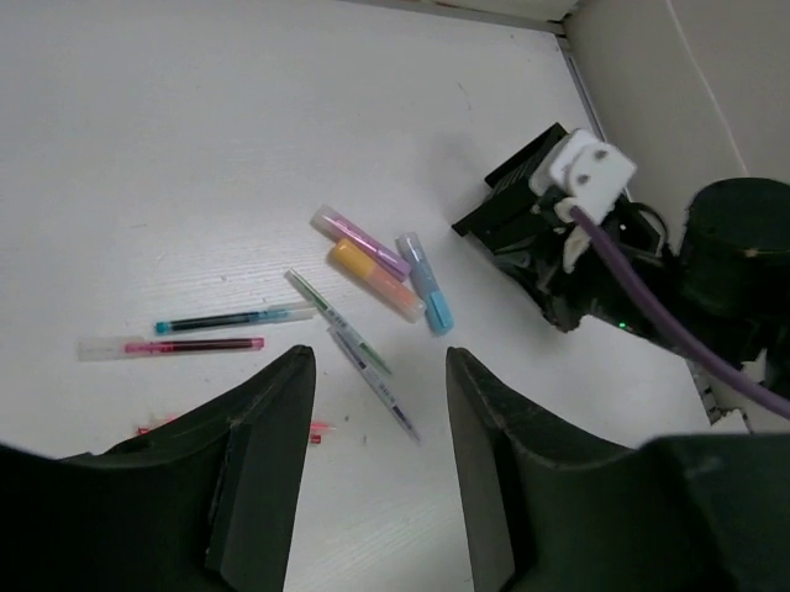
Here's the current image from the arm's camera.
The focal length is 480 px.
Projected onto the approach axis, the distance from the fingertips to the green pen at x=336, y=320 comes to 20.4cm.
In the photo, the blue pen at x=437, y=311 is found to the right of the gripper.
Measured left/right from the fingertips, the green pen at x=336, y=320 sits 5.4cm to the left.
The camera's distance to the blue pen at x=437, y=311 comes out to 52.3cm.
